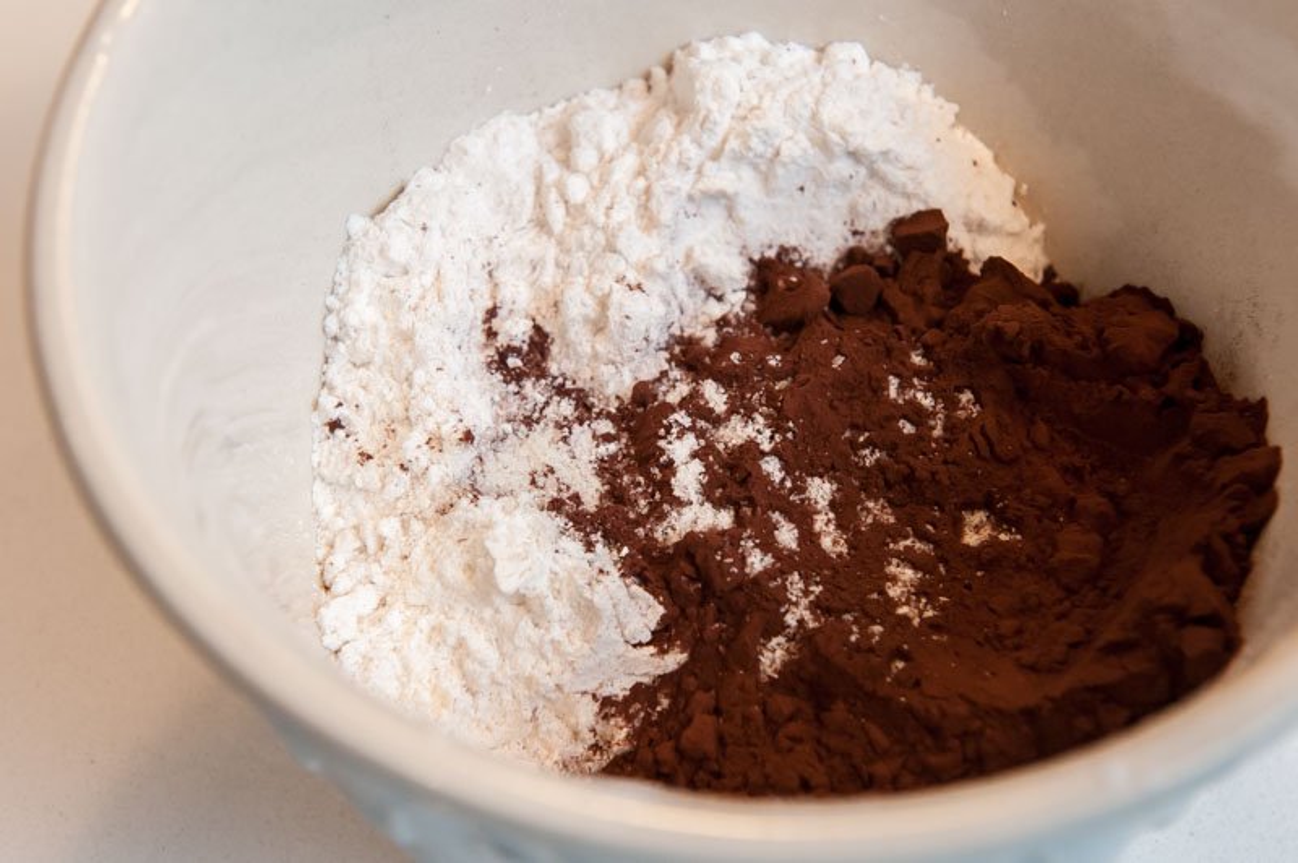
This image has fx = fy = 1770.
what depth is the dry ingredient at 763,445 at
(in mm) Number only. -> 251
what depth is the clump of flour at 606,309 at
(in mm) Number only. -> 262
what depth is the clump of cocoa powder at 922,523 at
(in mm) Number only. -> 245
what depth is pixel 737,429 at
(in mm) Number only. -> 253
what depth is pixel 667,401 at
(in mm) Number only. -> 259
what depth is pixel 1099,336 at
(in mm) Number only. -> 253
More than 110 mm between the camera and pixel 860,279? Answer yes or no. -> yes
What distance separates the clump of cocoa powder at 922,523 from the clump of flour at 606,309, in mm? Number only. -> 57
